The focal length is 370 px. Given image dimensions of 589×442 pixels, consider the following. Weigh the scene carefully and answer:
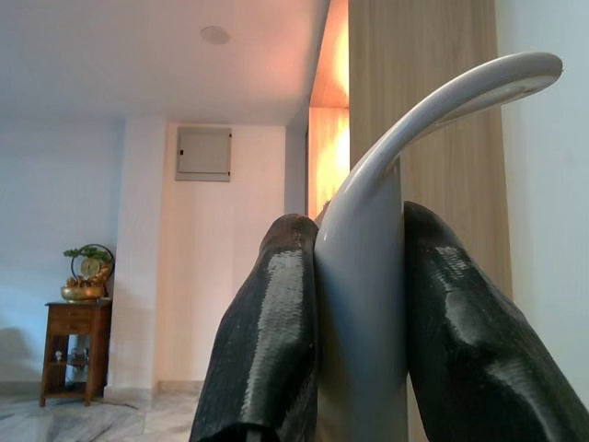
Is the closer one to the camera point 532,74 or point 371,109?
point 532,74

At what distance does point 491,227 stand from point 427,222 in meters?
0.967

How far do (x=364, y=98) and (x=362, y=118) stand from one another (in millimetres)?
50

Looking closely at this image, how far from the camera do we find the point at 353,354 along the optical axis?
0.072 meters

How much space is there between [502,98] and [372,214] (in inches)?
1.36

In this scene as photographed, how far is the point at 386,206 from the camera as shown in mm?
75

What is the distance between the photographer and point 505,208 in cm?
92.5

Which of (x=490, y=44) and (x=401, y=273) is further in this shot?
(x=490, y=44)

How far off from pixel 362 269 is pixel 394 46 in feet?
3.152

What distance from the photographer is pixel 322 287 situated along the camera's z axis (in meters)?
0.073

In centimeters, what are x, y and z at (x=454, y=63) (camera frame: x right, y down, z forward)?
(38.9, -37.1, 90.7)

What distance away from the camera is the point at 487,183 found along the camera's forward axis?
3.018 feet

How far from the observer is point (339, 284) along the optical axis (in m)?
0.073

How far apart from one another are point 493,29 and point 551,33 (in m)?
0.166

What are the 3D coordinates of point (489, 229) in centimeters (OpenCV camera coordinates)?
(48.5, 3.8, 92.6)

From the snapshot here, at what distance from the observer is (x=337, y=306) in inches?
2.86

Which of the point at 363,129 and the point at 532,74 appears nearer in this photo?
the point at 532,74

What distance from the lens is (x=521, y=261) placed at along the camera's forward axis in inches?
35.05

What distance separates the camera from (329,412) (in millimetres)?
74

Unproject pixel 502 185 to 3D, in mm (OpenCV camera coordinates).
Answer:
(517, -72, 922)

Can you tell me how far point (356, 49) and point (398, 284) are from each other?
3.097 feet
